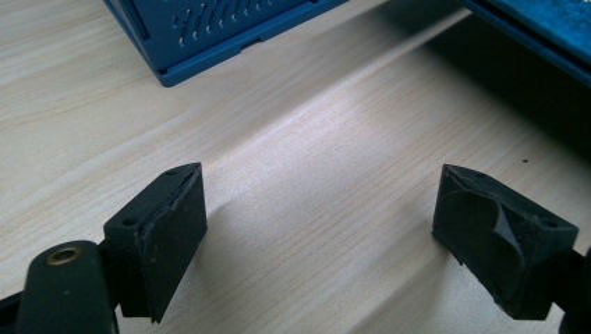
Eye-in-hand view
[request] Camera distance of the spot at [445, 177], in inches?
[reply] Approx. 3.2 inches
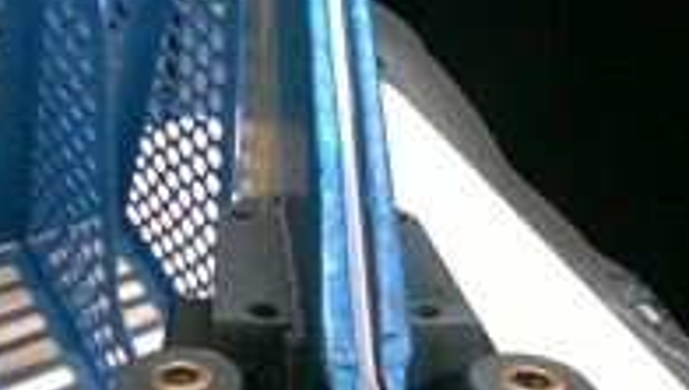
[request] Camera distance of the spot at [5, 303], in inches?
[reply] Approx. 20.7 inches
